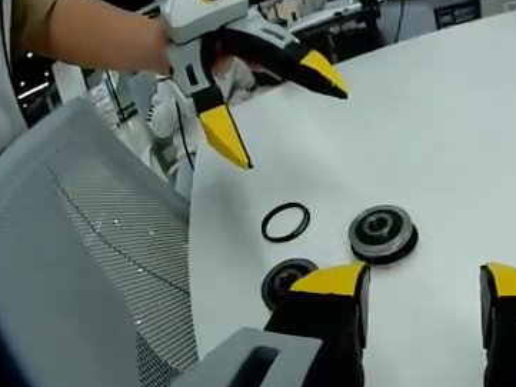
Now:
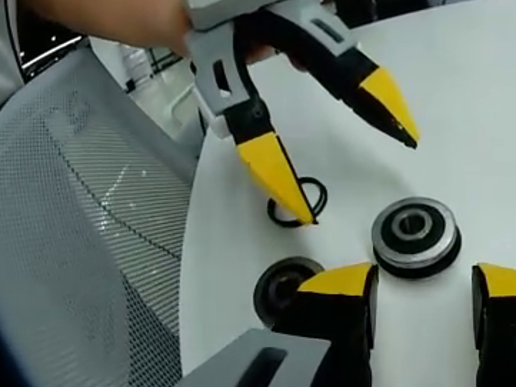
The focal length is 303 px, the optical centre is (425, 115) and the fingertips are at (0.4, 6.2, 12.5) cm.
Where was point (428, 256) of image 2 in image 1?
[392, 246]
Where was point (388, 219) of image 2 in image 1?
[360, 222]
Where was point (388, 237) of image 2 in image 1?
[360, 235]
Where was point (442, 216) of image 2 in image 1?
[400, 216]
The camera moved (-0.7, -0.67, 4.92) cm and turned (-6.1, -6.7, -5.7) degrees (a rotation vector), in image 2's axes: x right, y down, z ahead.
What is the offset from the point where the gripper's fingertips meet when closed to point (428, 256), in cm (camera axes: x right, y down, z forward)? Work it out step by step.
Same point in image 1: (392, 246)
Lens distortion: noticeable, but triangulation still works here
Without the rotation = (392, 246) rotated by (6.1, 6.7, 5.7) degrees = (417, 206)
Parallax in y = 206 - 256 = -50 px
Pixels from centre = 206 - 115 = 91 px
Depth = (focal length * move down - pixels from centre * move ahead) / parallax = (303 * (-0.67) - 91 * 4.92) / (-50) = (-203.01 - 447.72) / (-50) = -650.73 / (-50) = 13.0 cm
Right of the camera: about 0.2 cm
Down from the camera: about 6.6 cm
Offset = (right, down, depth) - fingertips = (0.2, 6.6, 13.0) - (0.4, 6.2, 12.5) = (-0.2, 0.4, 0.5) cm
Between the fingers? yes
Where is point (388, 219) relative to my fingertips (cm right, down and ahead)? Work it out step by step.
Same point in image 1: (360, 222)
Lens distortion: too large to triangulate
Estimated depth: about 14.6 cm
Right of the camera: about -1.9 cm
Down from the camera: about 5.3 cm
Offset = (right, down, depth) - fingertips = (-1.9, 5.3, 14.6) - (0.4, 6.2, 12.5) = (-2.3, -0.9, 2.1) cm
Between the fingers? no
